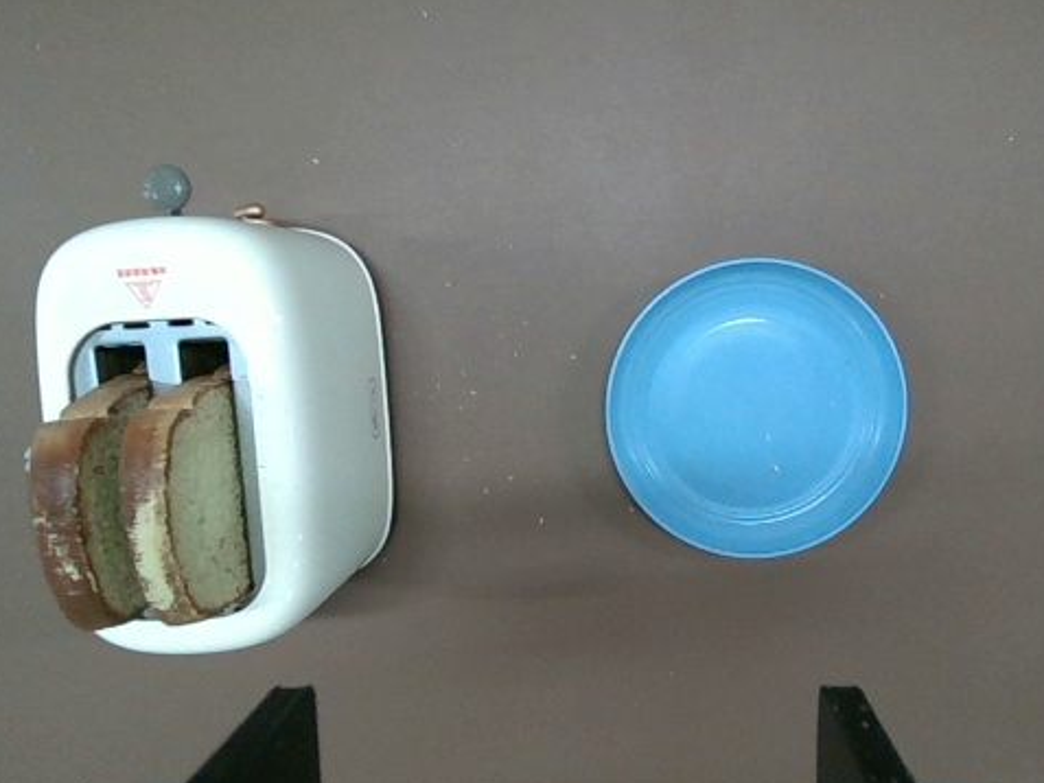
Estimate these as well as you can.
Is the blue plate near (756, 386) narrow enough to fit between gripper fingers that open to 10 centimetres?
no

When the slice is moved to the toaster, is the motion up or down in the image?
up

To end up at the toaster, should the blue plate near (756, 386) be nudged left or right?
left

Tell me the move, in the camera's own directions (left/right, up/down, forward/back), that brings the blue plate near (756, 386) to where the slice near (182, 473) is. [cm] Count right and up and forward as positive.
[-28.4, -3.8, -20.0]

